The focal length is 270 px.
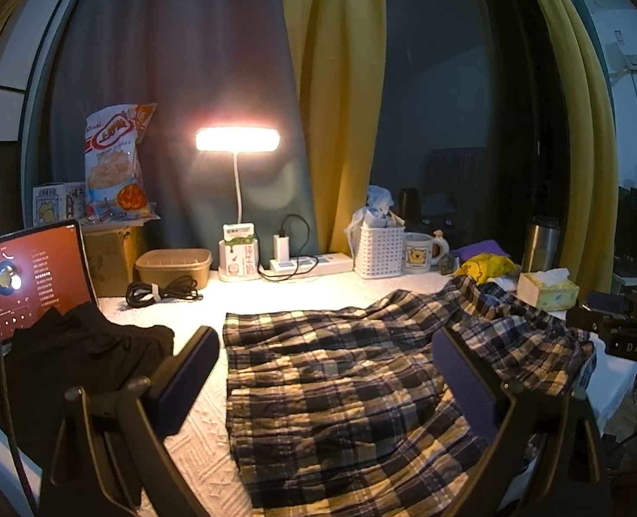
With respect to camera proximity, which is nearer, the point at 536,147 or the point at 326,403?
the point at 326,403

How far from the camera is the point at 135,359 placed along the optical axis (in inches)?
9.89

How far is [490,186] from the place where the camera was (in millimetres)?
995

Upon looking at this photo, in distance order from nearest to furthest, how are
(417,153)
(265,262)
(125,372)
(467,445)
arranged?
(467,445) < (125,372) < (265,262) < (417,153)

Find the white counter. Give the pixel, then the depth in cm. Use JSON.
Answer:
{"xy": [282, 292], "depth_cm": 51.2}

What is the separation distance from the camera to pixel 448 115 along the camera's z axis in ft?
2.892

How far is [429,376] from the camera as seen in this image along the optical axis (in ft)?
0.812

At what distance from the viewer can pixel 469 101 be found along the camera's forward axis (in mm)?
864

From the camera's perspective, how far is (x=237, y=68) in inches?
16.87

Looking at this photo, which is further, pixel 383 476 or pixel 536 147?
pixel 536 147

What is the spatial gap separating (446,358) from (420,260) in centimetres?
54.7

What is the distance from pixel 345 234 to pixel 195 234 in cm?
36.1

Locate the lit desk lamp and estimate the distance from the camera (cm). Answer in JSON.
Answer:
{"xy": [238, 140], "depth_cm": 43.4}

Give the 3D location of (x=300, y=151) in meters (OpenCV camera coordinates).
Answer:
(-0.038, -0.219, 0.515)

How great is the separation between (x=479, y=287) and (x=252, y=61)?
0.631m

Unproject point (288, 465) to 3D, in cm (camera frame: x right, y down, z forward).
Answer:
(-2.5, 16.3, 16.0)

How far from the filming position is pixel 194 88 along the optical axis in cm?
43.3

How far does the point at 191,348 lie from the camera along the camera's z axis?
0.084 metres

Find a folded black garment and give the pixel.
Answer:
(79, 357)

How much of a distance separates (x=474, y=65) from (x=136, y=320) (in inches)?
57.61
